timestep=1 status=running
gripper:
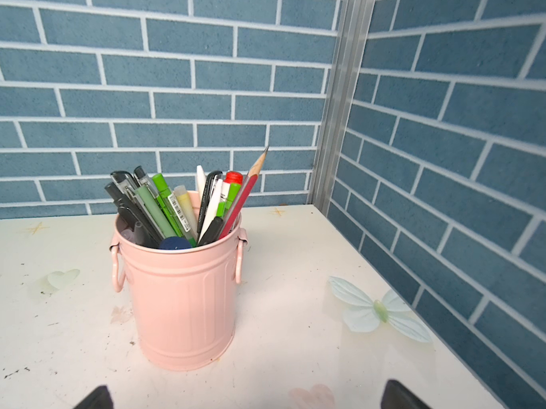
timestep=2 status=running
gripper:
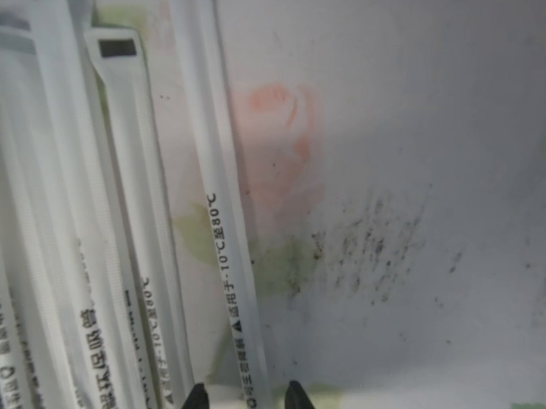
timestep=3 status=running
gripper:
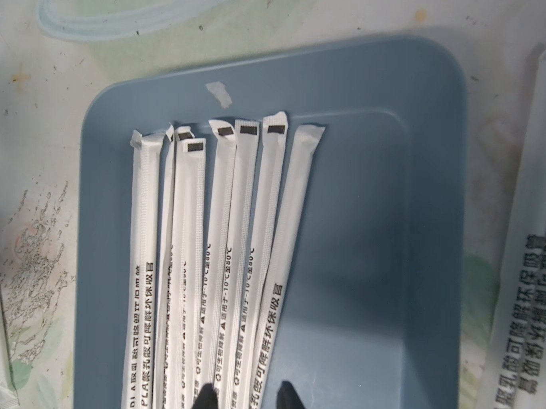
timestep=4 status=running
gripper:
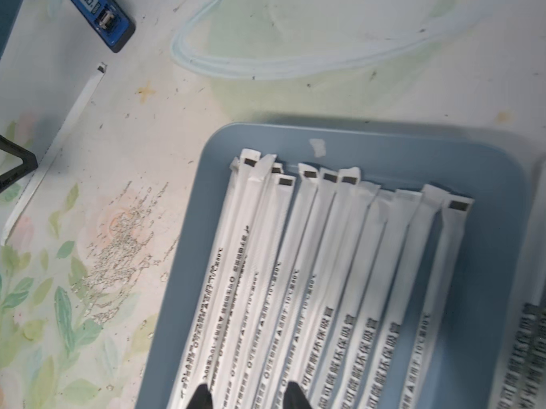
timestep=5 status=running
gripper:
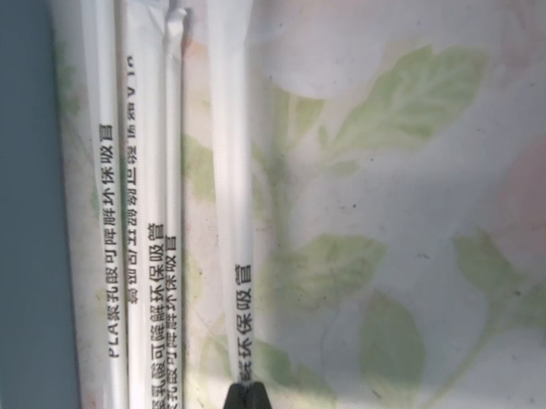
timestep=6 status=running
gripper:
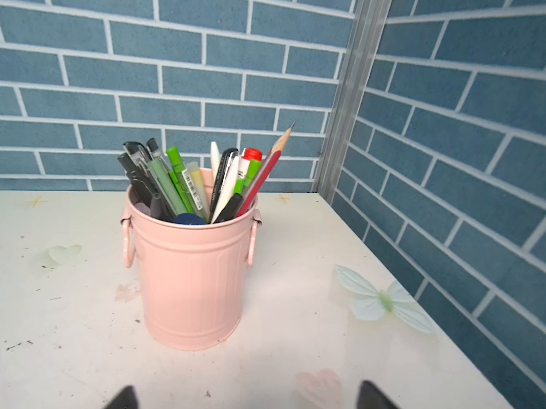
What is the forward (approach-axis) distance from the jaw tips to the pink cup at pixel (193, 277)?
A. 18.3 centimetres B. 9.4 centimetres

B. 9.4 centimetres

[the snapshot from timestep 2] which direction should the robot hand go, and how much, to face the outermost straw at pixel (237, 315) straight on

0.1 centimetres left, 1.9 centimetres up

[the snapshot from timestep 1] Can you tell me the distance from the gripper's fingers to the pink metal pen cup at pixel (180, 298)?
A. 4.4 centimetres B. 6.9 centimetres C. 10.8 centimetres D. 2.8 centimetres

C. 10.8 centimetres

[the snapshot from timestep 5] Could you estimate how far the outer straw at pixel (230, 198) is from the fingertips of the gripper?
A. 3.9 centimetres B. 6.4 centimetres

B. 6.4 centimetres

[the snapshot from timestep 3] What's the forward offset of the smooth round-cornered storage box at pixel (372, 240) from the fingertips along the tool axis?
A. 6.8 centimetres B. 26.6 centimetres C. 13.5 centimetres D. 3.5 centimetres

A. 6.8 centimetres

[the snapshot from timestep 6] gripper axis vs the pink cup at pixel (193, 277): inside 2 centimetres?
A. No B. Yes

A. No

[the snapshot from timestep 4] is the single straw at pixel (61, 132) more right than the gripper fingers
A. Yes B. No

B. No

